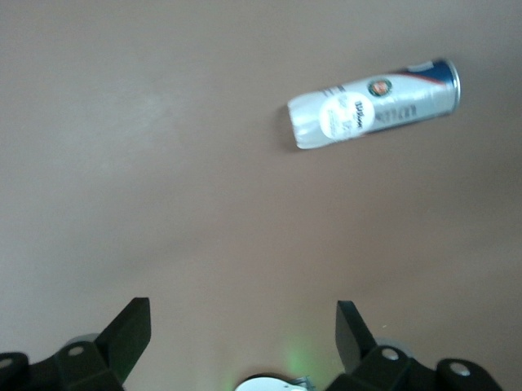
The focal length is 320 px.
Planning a pinch grasp on the can: how wide is it (cm)? Tell me briefly. The breadth of the can is about 7.0 centimeters.
The can, length end to end (cm)? Tell me briefly. End to end, the can spans about 21.3 centimeters.
Please report the distance between the lens and the can. Answer in cm. Tell me briefly. The can lies at roughly 39.1 centimeters from the camera.
